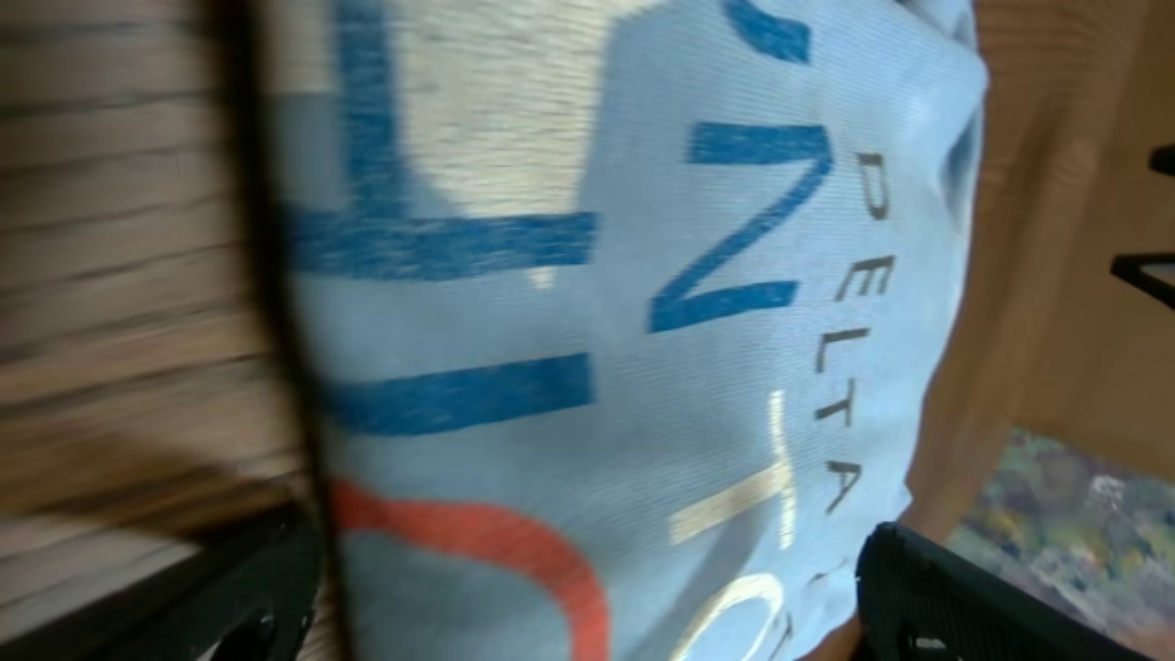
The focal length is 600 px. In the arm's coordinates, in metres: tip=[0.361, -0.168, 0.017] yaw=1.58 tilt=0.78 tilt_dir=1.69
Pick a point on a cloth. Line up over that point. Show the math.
Cloth: pixel (626, 195)
Spot straight below the gripper: (583, 543)
Offset right in the image ≈ 0.005 m
Offset up in the image ≈ 0.054 m
Image right, in the arm's axes = (cos(yaw), sin(yaw)) = (cos(1.58), sin(1.58)) = (-0.009, 1.000)
Image up, in the arm's axes = (-sin(yaw), cos(yaw)) = (-1.000, -0.009)
Move = offset right * image right + offset up * image up = 0.005 * (-0.009, 1.000) + 0.054 * (-1.000, -0.009) = (-0.054, 0.005) m
New position = tip + move = (0.361, -0.168) + (-0.054, 0.005) = (0.307, -0.163) m
Distance to move = sqrt((-0.054)^2 + 0.005^2) = 0.054 m
Lined up before moving (within 0.02 m)? 0.054 >= 0.02, so no
